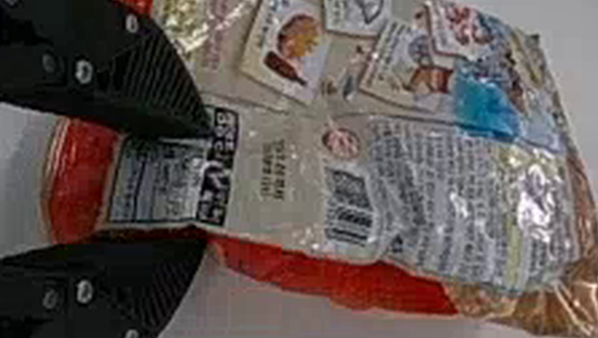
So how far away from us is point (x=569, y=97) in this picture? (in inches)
Roughly 14.3 inches.
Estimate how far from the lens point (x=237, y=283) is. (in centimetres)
Roughly 22.3 centimetres.
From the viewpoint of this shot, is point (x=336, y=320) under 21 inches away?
Yes.
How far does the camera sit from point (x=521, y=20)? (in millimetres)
Roughly 385 millimetres.
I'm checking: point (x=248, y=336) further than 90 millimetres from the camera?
Yes.
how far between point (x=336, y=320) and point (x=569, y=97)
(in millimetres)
Roughly 239 millimetres.
